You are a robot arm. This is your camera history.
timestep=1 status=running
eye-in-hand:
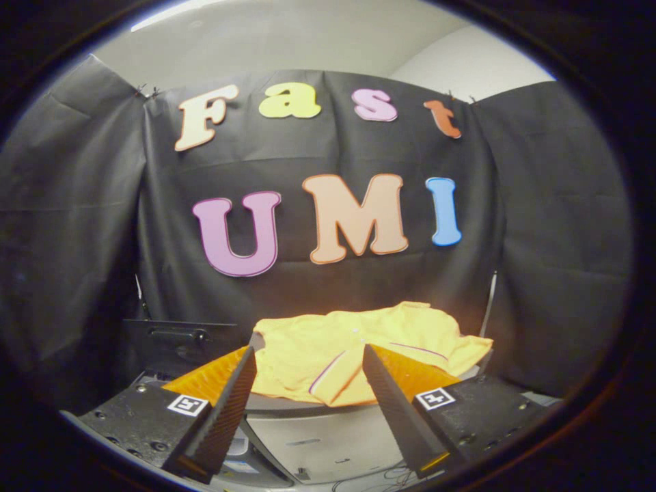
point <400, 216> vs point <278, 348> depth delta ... 40.5 centimetres
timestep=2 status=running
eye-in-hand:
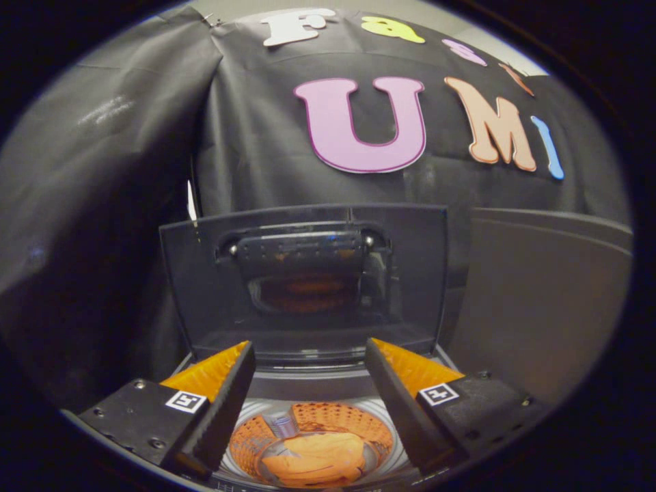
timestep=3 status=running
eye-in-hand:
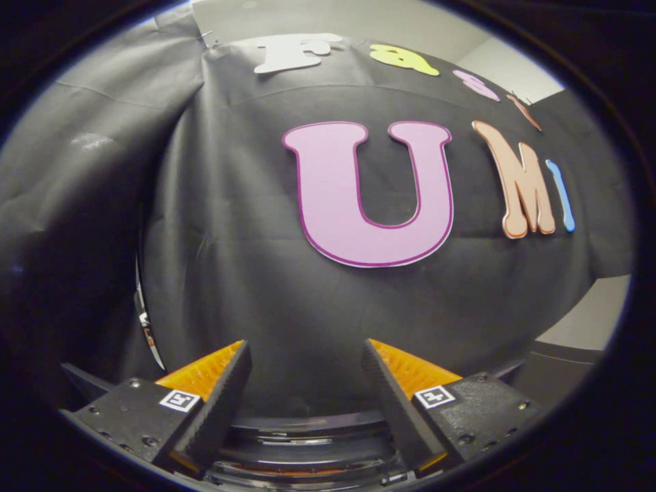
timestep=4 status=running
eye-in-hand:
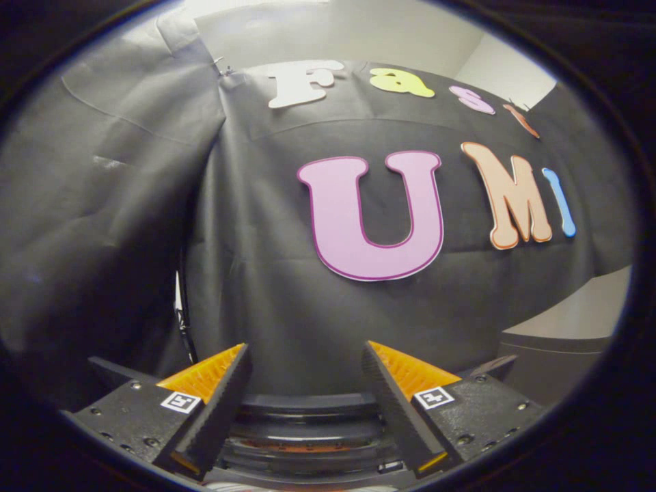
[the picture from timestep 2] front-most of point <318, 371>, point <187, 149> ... point <318, 371>
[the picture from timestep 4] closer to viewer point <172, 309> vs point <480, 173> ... point <172, 309>
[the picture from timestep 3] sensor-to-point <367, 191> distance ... 35.6 centimetres
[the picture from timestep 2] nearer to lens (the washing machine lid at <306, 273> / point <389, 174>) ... the washing machine lid at <306, 273>
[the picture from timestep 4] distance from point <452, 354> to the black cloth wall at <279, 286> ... 40.9 centimetres
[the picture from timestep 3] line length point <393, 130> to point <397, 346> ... 44.1 centimetres
